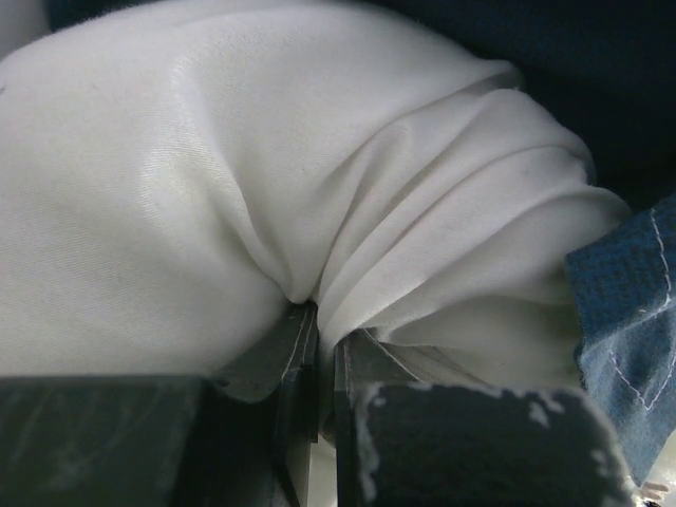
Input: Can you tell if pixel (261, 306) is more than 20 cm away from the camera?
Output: no
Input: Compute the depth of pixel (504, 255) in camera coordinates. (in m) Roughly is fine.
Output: ~0.10 m
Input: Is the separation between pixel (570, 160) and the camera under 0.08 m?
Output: no
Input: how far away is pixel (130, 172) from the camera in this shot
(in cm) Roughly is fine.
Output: ~9 cm
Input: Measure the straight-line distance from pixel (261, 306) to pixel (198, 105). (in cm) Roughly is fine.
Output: ~5 cm
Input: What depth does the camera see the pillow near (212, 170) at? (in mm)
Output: ~96 mm
